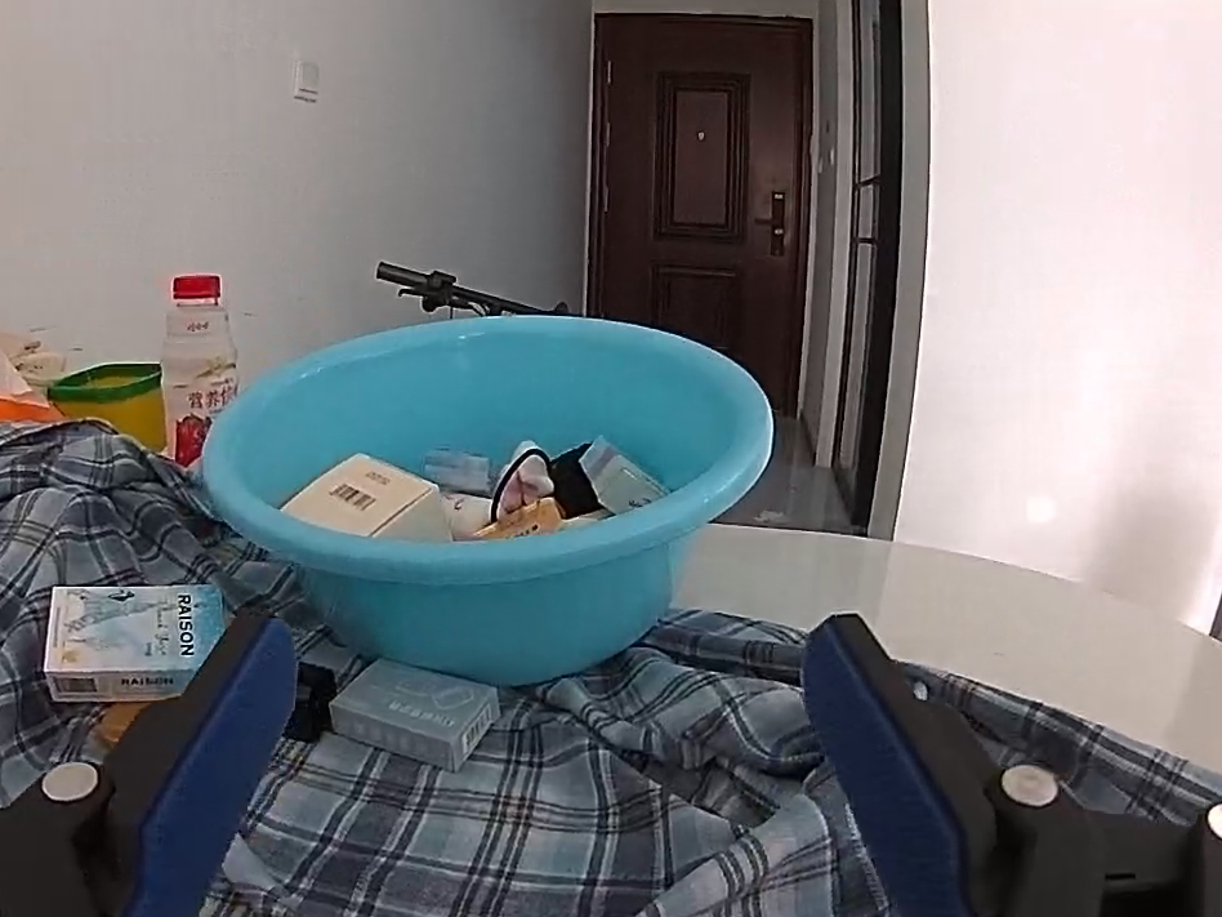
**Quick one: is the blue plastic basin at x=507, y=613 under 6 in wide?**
no

